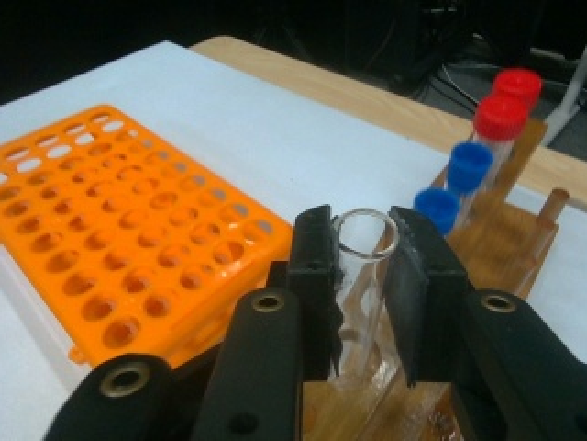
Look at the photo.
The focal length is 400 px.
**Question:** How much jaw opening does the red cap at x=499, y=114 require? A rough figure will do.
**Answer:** 2 cm.

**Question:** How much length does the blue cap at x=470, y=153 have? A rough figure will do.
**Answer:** 2 cm.

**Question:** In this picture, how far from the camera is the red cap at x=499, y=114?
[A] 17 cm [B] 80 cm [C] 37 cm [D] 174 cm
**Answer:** [A]

